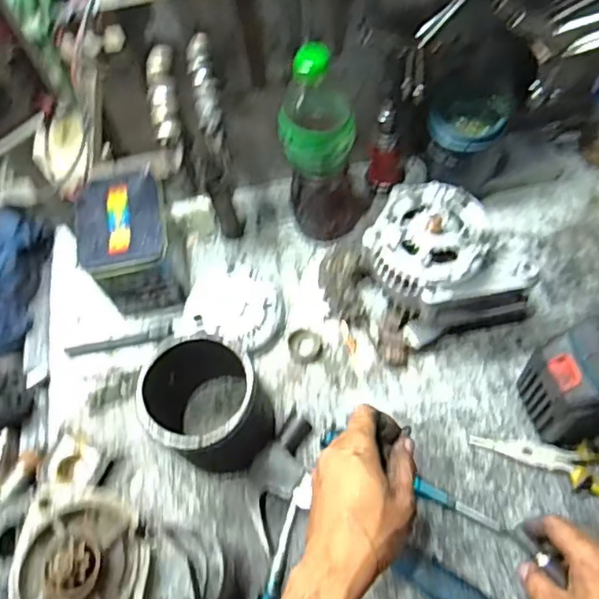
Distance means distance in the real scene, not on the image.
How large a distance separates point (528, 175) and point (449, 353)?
27.6cm

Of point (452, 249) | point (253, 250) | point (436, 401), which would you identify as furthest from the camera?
point (253, 250)

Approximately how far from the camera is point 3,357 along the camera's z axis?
65.9cm

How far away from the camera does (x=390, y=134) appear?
706 millimetres

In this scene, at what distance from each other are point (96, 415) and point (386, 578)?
351 millimetres

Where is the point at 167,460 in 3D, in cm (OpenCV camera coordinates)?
(-14.0, 16.8, 66.4)

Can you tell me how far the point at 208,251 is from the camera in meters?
0.779

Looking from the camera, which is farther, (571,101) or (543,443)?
(571,101)

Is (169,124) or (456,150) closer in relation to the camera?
(169,124)

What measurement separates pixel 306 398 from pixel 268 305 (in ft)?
0.375

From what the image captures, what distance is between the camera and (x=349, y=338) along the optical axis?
703 mm

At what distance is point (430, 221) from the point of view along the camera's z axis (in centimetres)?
59.9

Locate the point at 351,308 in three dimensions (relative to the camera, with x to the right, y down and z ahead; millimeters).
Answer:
(59, 8, 682)

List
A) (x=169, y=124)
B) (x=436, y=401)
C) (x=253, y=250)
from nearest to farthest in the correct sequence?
(x=169, y=124), (x=436, y=401), (x=253, y=250)

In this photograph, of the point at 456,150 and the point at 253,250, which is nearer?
the point at 456,150

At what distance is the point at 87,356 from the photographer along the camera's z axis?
727 mm

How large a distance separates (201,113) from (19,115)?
176mm

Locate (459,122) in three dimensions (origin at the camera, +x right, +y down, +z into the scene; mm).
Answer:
(202, -226, 735)

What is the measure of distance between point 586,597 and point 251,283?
44.0 centimetres

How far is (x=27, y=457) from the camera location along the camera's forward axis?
0.657 meters

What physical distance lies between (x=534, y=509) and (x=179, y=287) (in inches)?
17.93

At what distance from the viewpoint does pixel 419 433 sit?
0.651m

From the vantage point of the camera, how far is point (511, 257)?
2.013ft
